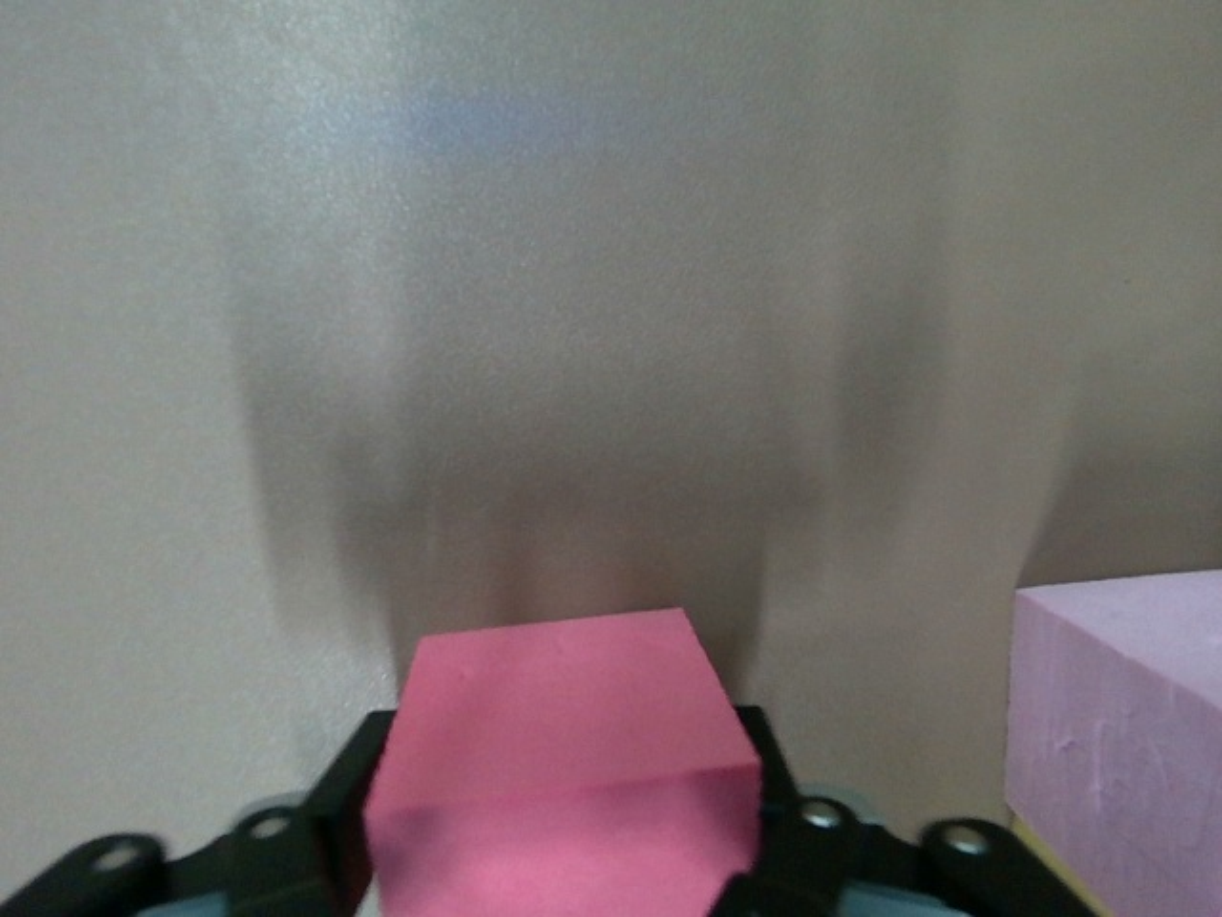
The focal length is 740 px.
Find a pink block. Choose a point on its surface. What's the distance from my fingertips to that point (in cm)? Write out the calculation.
Where the fingertips would meet: at (566, 730), depth ~ 16.4 cm
Pink block: at (569, 765), depth ~ 11.4 cm
Forward = object depth - fingertip depth = 11.4 - 16.4 = -5.0 cm
Right of the fingertips ~ 0.4 cm
Down from the fingertips ~ -1.3 cm
Straight-line distance = sqrt(forward**2 + right**2 + down**2) = sqrt((-5.0)**2 + 0.4**2 + (-1.3)**2) = 5.2 cm
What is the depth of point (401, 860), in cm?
10.7
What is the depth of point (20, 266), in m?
0.14
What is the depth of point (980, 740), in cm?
18.6
